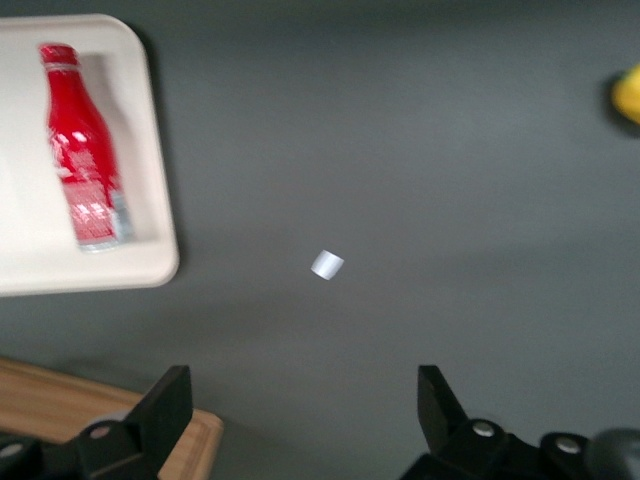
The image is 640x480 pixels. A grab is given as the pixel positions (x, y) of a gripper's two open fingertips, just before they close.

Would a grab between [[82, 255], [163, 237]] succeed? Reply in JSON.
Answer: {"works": false, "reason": "off_balance"}

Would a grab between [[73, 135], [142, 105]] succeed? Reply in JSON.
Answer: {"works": false, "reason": "finger_hits_object"}

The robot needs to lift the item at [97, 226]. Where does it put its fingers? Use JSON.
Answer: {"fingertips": [[52, 172], [138, 154]]}

